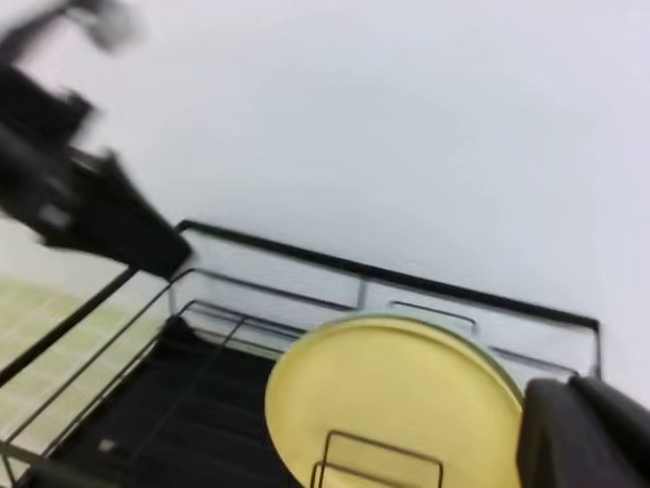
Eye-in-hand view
Of the yellow plate near x=397, y=402 and the surface at x=168, y=27, the more remote from the camera is the surface at x=168, y=27.
Depth-wise, of the surface at x=415, y=472 and the surface at x=288, y=248, the nearer is the surface at x=415, y=472.
The camera is separated from the surface at x=327, y=121 by 534 millimetres.
